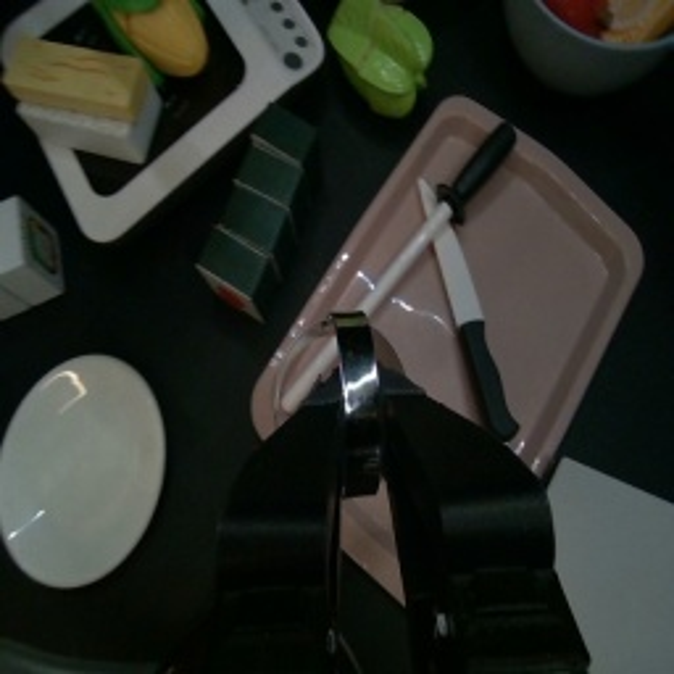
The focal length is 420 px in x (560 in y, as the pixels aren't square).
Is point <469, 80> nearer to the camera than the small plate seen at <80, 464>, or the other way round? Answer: It's the small plate seen at <80, 464>.
